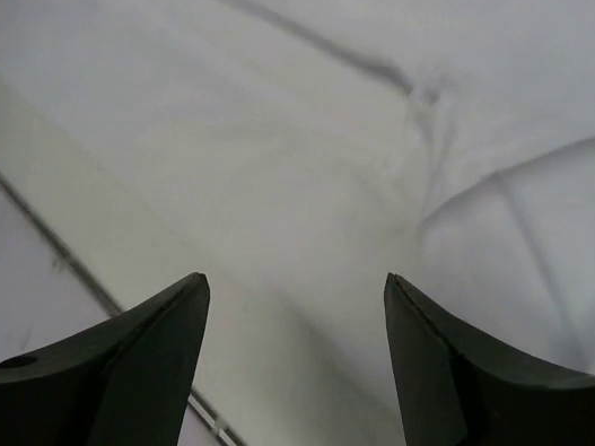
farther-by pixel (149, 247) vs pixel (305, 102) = 52 mm
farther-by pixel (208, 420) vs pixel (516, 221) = 78 mm
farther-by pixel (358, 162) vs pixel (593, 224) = 45 mm
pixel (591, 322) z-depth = 180 mm
